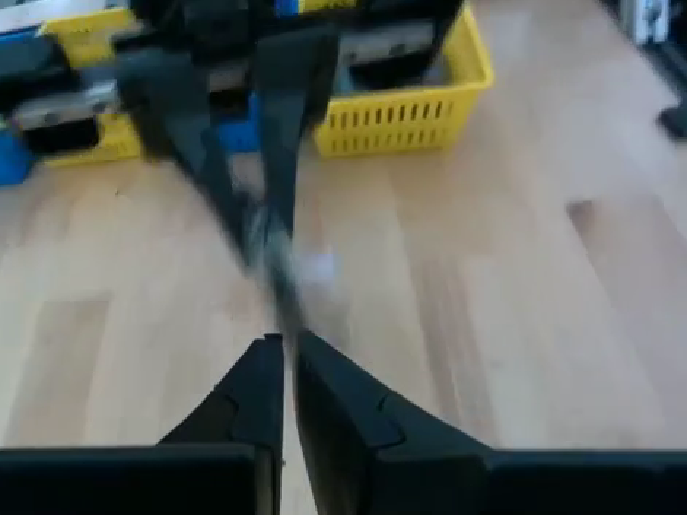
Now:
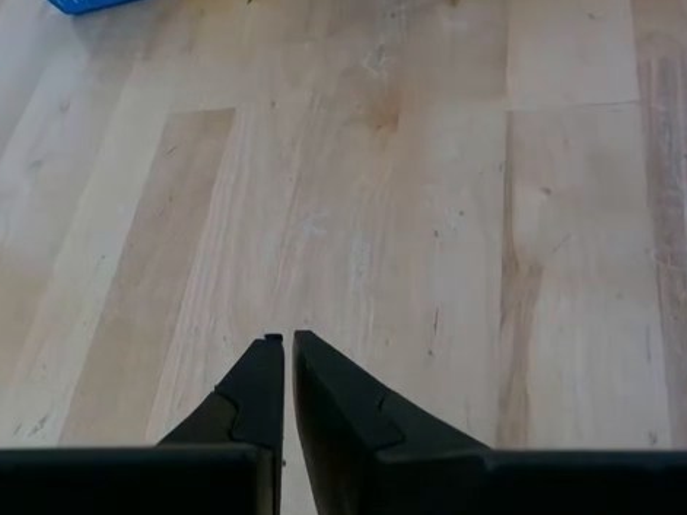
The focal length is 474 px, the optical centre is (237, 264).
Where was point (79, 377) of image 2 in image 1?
out of view
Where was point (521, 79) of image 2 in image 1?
[337, 272]
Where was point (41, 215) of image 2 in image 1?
out of view
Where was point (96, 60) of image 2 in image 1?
out of view
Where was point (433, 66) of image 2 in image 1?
hidden
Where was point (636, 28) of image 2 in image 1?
[405, 236]
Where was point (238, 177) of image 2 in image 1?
[117, 363]
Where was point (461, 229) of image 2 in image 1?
hidden
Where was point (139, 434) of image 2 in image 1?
out of view
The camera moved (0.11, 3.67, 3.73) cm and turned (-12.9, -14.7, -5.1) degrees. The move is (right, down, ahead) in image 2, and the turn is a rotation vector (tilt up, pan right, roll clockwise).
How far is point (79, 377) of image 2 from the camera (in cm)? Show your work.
Match in image 1: out of view, so can't triangulate
Estimated depth ≈ 23.8 cm
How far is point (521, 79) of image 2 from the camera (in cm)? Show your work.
Match in image 1: (337, 272)
Lens distortion: small
With the camera's turn undone = (337, 272) rotated by (12.9, 14.7, 5.1) degrees = (482, 175)
Parallax in y = 175 - 79 = 96 px
Pixels from centre = 175 - 264 = -89 px
Depth = (focal length * move down - pixels from centre * move ahead) / parallax = (474 * 3.67 - (-89) * 3.73) / 96 = (1739.58 - (-331.97)) / 96 = 2071.55 / 96 = 21.6 cm
